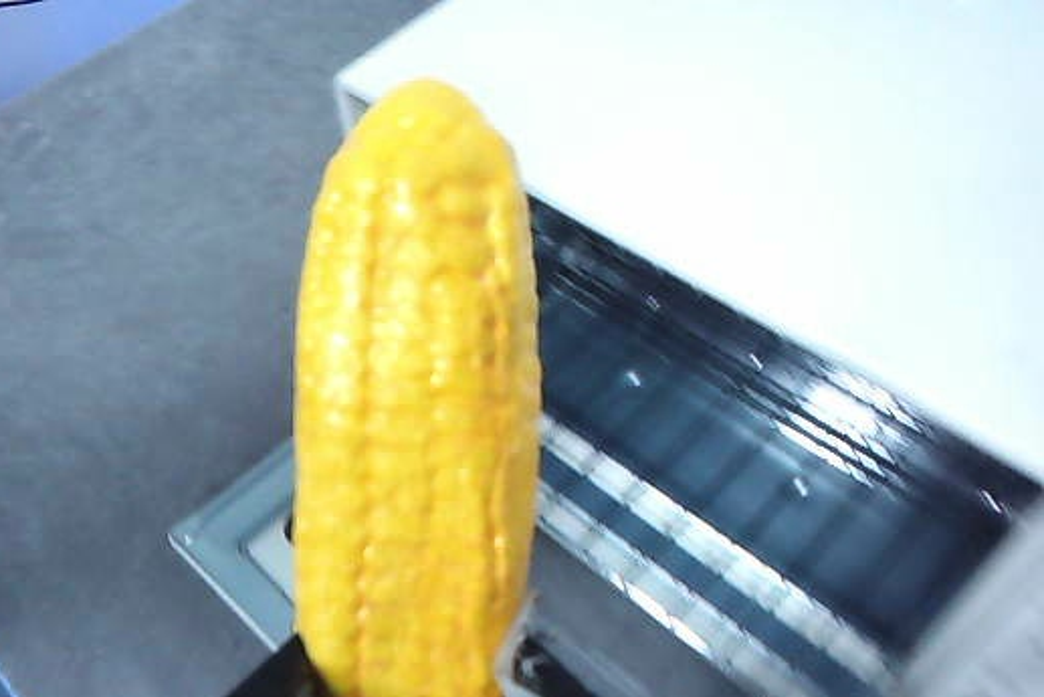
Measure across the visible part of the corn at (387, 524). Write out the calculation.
Physical span ≈ 3.1 cm
Edges: (293, 523), (533, 527)
Span in pixels = √((533 - 293)² + (527 - 523)²) = 240 px
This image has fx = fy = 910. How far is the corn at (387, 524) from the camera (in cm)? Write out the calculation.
Distance = focal length · physical span / span in pixels = 910 · 3.1 / 240 = 11.8 cm
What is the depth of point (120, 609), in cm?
47.4
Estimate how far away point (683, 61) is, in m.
0.35
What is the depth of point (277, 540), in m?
0.48
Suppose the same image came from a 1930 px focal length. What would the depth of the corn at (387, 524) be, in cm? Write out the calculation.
Distance = focal length · physical span / span in pixels = 1930 · 3.1 / 240 = 24.9 cm
